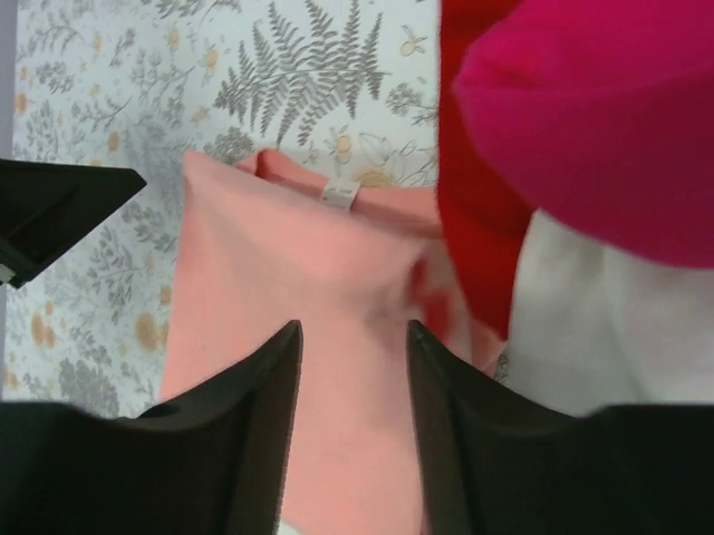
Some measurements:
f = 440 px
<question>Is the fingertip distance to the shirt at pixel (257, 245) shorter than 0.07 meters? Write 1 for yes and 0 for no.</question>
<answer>0</answer>
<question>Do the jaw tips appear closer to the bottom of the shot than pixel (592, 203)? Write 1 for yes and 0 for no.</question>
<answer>1</answer>
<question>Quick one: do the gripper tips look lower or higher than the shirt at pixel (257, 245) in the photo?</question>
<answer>lower</answer>
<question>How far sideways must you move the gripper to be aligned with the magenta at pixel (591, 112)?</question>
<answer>4.6 centimeters right</answer>
